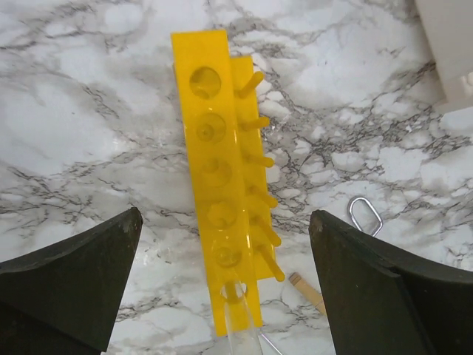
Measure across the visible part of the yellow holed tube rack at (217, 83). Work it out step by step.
Physical size ≈ 22.5 cm
Edges: (212, 31), (257, 326)
Apparent size = sqrt((257 - 212)^2 + (326 - 31)^2) = 298 px
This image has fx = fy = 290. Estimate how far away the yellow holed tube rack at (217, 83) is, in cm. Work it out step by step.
Depth = focal length * physical size / apparent size = 290 * 22.5 / 298 = 21.9 cm
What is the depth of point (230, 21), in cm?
28.5
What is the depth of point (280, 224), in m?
0.32
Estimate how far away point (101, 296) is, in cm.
10.8
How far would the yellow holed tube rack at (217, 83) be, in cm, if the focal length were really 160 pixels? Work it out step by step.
Depth = focal length * physical size / apparent size = 160 * 22.5 / 298 = 12.1 cm
